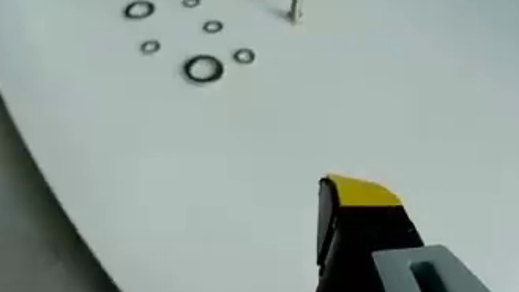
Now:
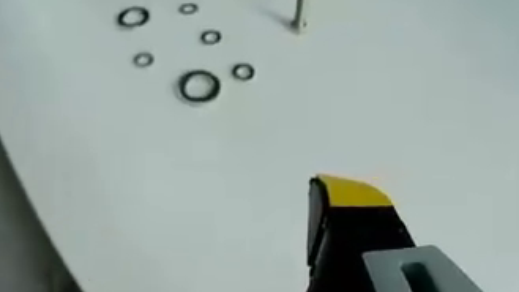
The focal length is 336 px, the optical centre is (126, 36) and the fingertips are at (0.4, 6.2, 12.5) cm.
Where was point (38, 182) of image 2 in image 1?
[51, 161]
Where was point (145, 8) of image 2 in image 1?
[151, 2]
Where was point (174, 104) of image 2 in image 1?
[180, 85]
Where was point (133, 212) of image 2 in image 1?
[145, 184]
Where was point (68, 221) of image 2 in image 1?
[83, 195]
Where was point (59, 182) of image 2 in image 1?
[72, 159]
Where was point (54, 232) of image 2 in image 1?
[68, 208]
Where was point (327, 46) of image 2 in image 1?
[322, 37]
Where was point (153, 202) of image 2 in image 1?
[164, 174]
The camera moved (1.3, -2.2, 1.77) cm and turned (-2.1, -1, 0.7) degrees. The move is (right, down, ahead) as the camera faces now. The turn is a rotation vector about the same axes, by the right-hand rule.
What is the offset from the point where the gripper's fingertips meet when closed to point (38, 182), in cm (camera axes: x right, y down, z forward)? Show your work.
Match in image 1: (51, 161)
Lens distortion: too large to triangulate
Depth ≈ 22.6 cm
Right of the camera ≈ -6.5 cm
Down from the camera ≈ 10.8 cm
Offset = (right, down, depth) - fingertips = (-6.5, 10.8, 22.6) - (0.4, 6.2, 12.5) = (-6.9, 4.6, 10.1) cm
Would closing now pinch that exact spot? no
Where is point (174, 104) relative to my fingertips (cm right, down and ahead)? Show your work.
Match in image 1: (180, 85)
Lens distortion: small
Corrected for the turn = (180, 85) rotated by (2.1, 1, -0.7) degrees = (186, 72)
Shift in y = 72 - 104 = -32 px
Pixels from centre = 72 - 36 = 36 px
Depth = (focal length × move down - pixels from centre × move ahead) / shift = (336 × (-2.2) - 36 × 1.77) / (-32) = (-739.2 - 63.72) / (-32) = -802.92 / (-32) = 25.1 cm
Right of the camera ≈ 3.7 cm
Down from the camera ≈ 5.2 cm
Offset = (right, down, depth) - fingertips = (3.7, 5.2, 25.1) - (0.4, 6.2, 12.5) = (3.3, -1.0, 12.6) cm
Would closing now pinch that exact spot? no
